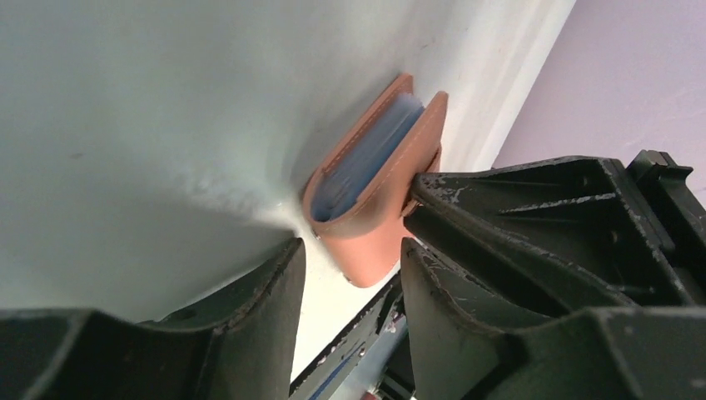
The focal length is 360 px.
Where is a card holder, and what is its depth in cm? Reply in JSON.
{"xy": [356, 204], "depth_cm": 13.0}
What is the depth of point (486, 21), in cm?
21.3
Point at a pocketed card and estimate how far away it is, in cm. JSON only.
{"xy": [344, 183], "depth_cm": 13.5}
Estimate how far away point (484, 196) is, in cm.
16.1
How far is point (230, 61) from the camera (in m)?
0.080
